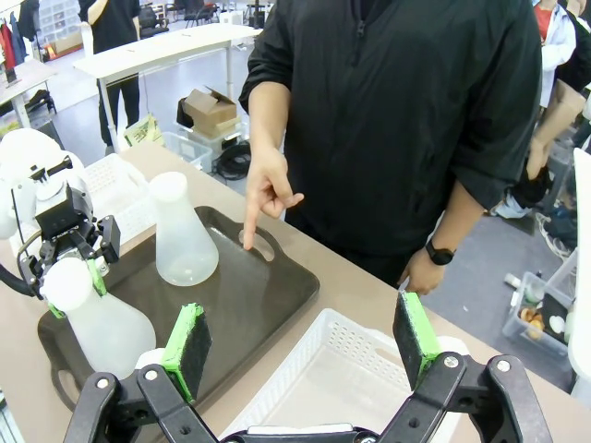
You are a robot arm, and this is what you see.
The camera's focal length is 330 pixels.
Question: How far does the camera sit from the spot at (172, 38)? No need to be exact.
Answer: Roughly 183 centimeters from the viewpoint.

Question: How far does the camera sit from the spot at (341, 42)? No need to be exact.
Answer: Roughly 42 centimeters from the viewpoint.

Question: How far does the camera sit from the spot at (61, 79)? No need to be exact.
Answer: Roughly 376 centimeters from the viewpoint.

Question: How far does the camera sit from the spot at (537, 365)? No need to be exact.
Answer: Roughly 128 centimeters from the viewpoint.

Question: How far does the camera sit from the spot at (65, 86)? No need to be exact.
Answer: Roughly 354 centimeters from the viewpoint.

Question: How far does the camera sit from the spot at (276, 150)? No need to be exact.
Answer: Roughly 48 centimeters from the viewpoint.

